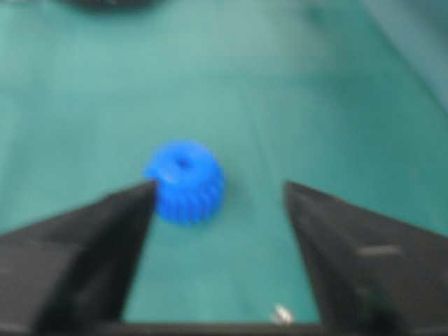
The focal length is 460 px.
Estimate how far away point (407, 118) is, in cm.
49.4
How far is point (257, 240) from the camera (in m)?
0.37
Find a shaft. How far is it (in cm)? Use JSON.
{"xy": [281, 313], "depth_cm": 32.8}
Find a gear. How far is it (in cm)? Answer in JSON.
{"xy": [186, 182], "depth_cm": 35.7}
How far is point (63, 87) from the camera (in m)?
0.50
